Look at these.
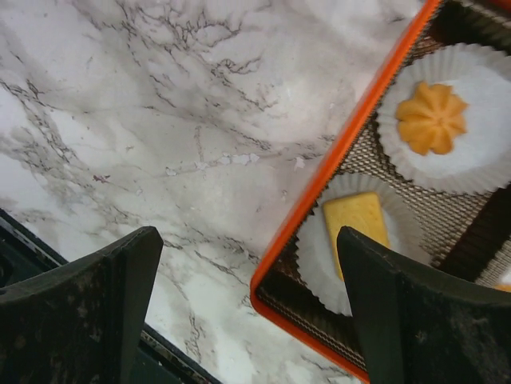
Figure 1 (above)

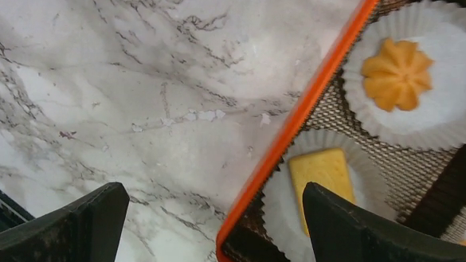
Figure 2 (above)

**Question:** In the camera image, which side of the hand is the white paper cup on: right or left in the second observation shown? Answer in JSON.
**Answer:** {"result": "right"}

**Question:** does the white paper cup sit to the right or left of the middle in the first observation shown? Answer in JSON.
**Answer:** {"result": "right"}

